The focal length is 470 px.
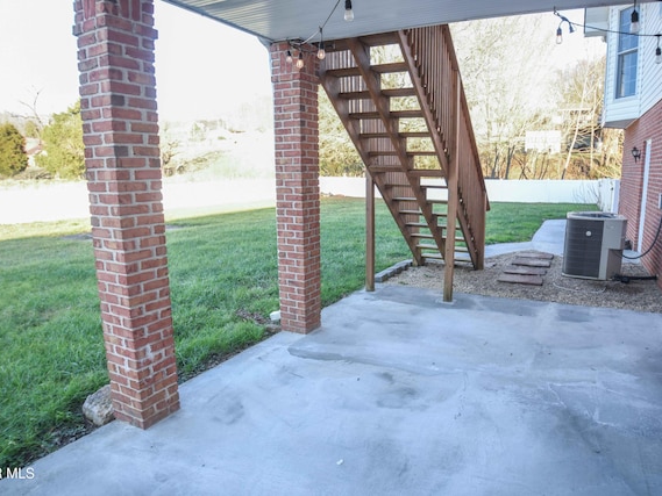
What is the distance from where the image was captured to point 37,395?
3258mm

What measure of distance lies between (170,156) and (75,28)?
21.7m

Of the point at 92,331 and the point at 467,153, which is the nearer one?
the point at 92,331

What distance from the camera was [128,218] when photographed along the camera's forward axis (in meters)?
2.60

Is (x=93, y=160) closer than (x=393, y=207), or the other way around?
(x=93, y=160)

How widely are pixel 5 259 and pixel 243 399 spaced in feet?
22.6

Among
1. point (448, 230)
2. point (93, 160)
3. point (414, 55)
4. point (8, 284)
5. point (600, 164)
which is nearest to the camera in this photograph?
point (93, 160)

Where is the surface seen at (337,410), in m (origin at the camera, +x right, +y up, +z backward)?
(0.05, -1.05, -3.01)

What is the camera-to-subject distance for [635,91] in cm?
847

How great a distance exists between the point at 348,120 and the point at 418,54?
1.14m

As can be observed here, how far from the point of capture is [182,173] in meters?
23.7

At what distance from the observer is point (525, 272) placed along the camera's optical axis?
6.73 m

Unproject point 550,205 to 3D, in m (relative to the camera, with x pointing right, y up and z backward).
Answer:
(8.78, 1.72, -18.34)

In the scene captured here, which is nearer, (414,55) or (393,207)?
(414,55)

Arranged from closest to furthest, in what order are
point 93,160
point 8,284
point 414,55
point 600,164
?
point 93,160
point 414,55
point 8,284
point 600,164

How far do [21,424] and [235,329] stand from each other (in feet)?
6.11

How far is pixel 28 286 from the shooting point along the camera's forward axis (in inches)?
239

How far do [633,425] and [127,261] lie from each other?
10.2ft

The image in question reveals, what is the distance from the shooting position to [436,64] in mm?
4571

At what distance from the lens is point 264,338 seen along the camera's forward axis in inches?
170

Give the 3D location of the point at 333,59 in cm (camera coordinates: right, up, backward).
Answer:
(2, 180, -445)

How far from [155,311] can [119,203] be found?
2.27 feet

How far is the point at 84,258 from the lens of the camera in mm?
7896
